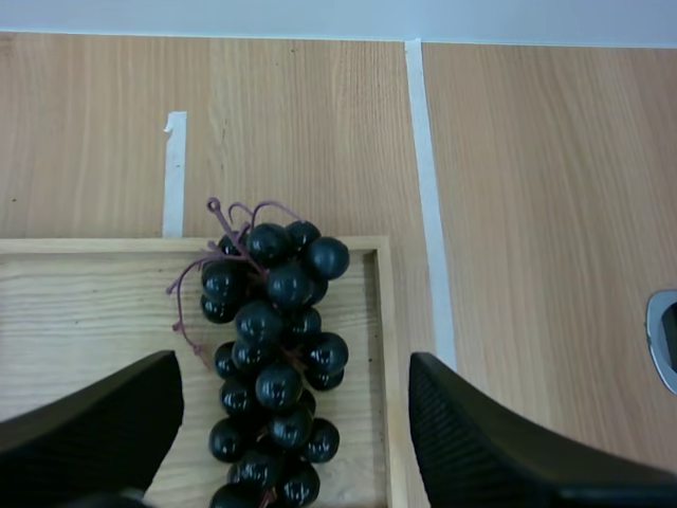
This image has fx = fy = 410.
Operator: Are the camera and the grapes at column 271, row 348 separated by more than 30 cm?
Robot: No
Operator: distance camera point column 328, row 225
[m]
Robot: 0.261
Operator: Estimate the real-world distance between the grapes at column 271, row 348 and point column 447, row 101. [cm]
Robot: 21.3
